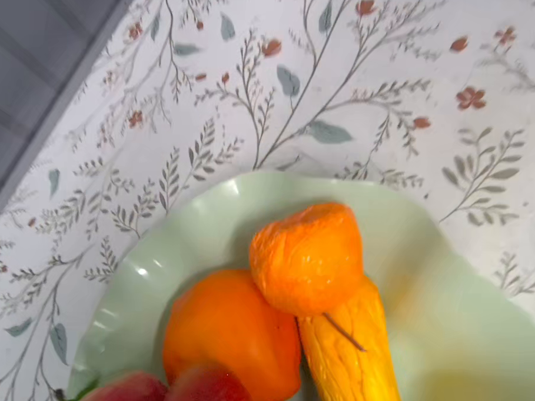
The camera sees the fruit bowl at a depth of 173 millimetres.
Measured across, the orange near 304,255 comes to 48 millimetres.
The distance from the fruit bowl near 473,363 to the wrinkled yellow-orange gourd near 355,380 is 51 millimetres.
